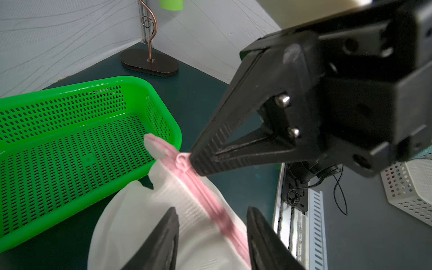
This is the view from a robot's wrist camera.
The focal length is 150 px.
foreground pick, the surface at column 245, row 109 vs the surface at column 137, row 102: the surface at column 245, row 109
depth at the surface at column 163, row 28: 67 centimeters
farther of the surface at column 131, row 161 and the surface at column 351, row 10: the surface at column 131, row 161
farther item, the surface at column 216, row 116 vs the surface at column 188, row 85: the surface at column 188, row 85
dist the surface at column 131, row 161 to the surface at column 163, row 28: 58 centimeters
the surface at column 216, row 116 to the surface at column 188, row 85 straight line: 52 centimeters
